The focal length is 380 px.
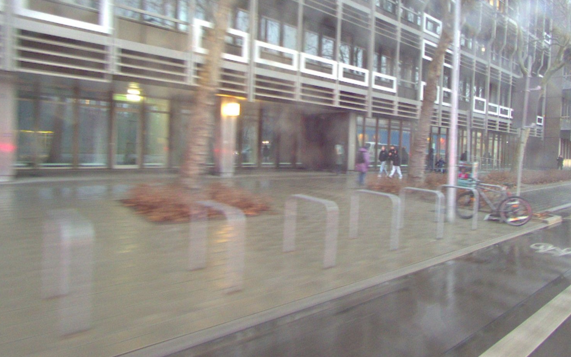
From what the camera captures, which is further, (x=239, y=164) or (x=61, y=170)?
(x=239, y=164)

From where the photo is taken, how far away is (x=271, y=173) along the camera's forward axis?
58.2ft

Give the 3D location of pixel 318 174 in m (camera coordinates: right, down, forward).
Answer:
(1.62, -0.19, 18.62)

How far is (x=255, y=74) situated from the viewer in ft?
52.4

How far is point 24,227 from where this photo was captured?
6254 mm

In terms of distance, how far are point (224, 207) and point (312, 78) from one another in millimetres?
10144

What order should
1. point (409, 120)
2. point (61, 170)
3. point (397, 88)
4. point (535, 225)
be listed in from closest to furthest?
point (535, 225) < point (61, 170) < point (397, 88) < point (409, 120)

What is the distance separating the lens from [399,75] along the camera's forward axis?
20.9 m

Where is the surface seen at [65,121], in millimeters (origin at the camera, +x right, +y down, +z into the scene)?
(-9844, -2459, 17297)

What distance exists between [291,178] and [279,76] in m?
4.06

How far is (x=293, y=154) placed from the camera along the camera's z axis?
21.9 meters

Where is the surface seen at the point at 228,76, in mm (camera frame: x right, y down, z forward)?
(-2250, -3916, 15072)

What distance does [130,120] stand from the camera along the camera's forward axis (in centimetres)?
2087

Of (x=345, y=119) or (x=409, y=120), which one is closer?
(x=345, y=119)

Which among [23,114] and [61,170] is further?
[23,114]

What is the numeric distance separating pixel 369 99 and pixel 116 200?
13.9 meters

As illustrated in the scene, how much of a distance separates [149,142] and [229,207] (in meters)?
11.8

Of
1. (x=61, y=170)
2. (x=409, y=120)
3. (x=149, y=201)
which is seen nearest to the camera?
(x=149, y=201)

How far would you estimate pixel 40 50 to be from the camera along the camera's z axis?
10.1 meters

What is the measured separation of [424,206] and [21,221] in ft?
30.6

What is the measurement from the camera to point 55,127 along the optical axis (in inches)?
682

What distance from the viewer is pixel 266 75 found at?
16.3 meters

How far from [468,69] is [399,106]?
37.9ft
